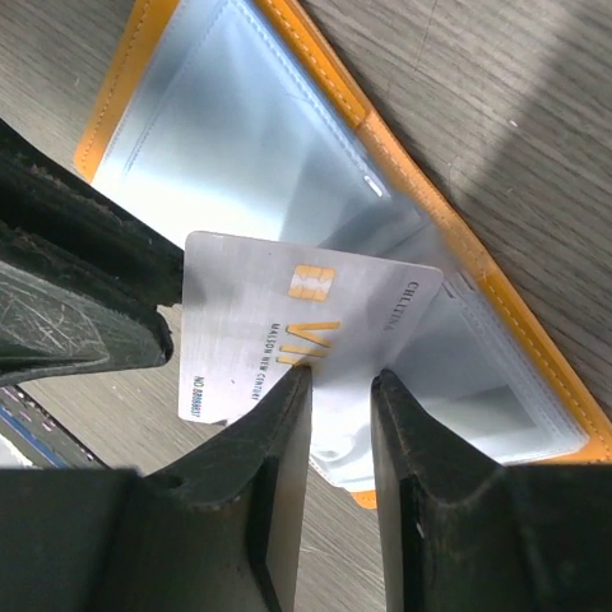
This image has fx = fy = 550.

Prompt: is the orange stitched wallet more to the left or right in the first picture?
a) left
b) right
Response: a) left

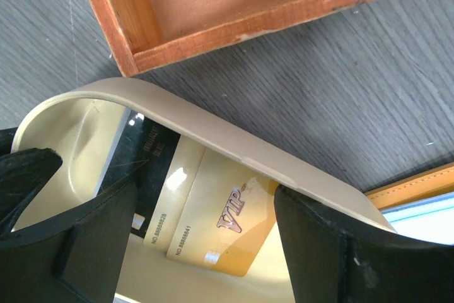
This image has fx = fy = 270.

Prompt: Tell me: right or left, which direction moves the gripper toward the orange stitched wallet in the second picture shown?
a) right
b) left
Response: a) right

